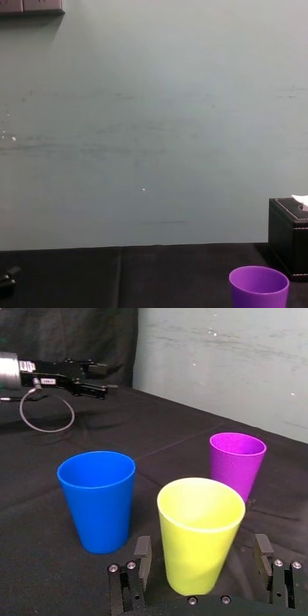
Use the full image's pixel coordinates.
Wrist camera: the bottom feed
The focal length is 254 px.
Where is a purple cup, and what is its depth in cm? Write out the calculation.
Pixel: (237, 466)
Edge pixels: (211, 455), (257, 473)
Span in pixels = sqrt((257 - 211)**2 + (473 - 455)**2) = 49 px
Physical span ~ 5.5 cm
Depth = focal length * physical span / span in pixels = 254 * 5.5 / 49 = 28.5 cm
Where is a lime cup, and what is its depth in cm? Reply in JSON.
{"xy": [201, 533], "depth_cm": 15.5}
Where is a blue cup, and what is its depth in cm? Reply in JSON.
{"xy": [97, 500], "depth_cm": 19.7}
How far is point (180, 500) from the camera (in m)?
0.212
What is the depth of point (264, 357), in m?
0.781
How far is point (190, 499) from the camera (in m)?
0.216
